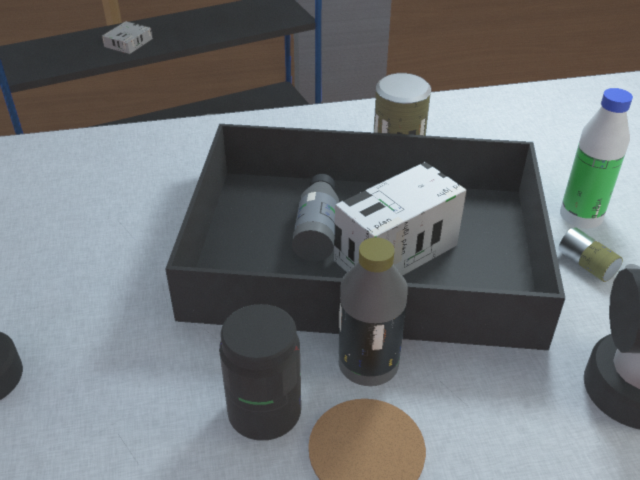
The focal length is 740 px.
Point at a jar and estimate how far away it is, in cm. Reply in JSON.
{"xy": [261, 371], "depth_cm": 59.6}
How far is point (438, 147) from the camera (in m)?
0.90
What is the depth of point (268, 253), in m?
0.84
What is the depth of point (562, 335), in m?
0.75
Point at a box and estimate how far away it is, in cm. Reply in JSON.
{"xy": [402, 218], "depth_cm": 76.1}
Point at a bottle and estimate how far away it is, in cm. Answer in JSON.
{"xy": [316, 220], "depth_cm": 81.3}
